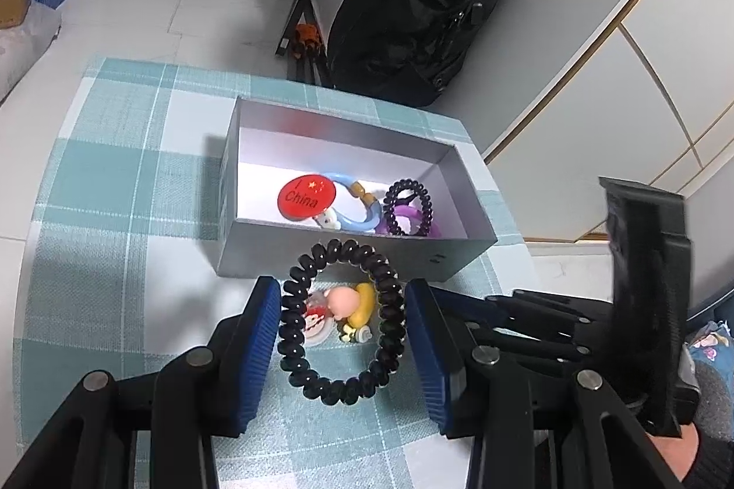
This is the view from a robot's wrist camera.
How far are the grey box at (275, 144) and the black backpack at (410, 16) from each other (mm)? No need to be exact. approx. 352 mm
In this image, is the red round badge narrower than 21 mm? Reply YES or NO. NO
what depth is the grey box at
Measure in mm. No need to be exact. approx. 258 mm
Does the black backpack or the red round badge sit farther from the camera? the black backpack
